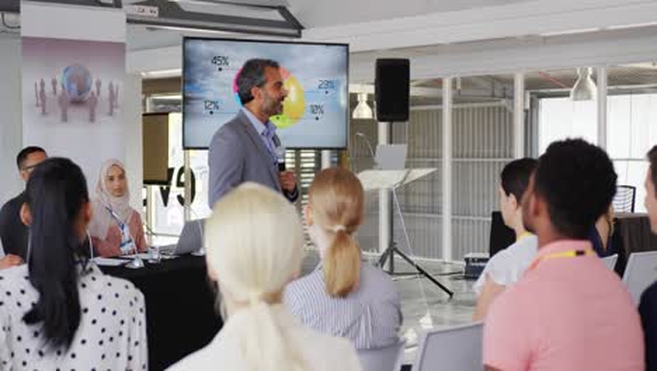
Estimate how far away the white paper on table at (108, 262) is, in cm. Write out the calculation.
Edges: (92, 260), (127, 262)
Physical size ~ 19.6 cm
Size in pixels = sqrt((127 - 92)**2 + (262 - 260)**2) = 35 px
Focal length ~ 880 px
Distance from the camera = focal length * physical size / size in pixels = 880 * 19.6 / 35 = 492.8 cm
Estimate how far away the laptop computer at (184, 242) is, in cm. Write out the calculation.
Edges: (159, 247), (202, 247)
Physical size ~ 26.3 cm
Size in pixels = 202 - 159 = 43 px
Distance from the camera = focal length * physical size / size in pixels = 880 * 26.3 / 43 = 538.2 cm
